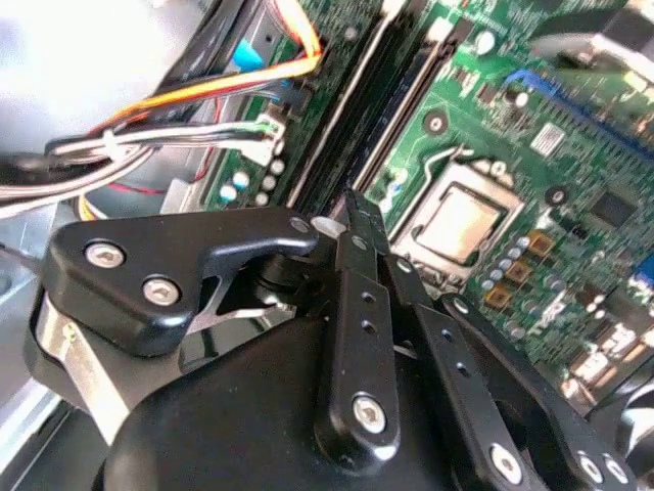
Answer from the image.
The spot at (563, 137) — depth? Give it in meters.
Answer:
0.192m
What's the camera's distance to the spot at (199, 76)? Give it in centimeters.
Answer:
13.7cm
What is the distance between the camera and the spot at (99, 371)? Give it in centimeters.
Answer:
6.8cm
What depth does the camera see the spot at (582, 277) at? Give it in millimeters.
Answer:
225mm
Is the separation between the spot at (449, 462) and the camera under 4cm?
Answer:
no
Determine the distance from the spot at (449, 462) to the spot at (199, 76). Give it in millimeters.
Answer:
133mm
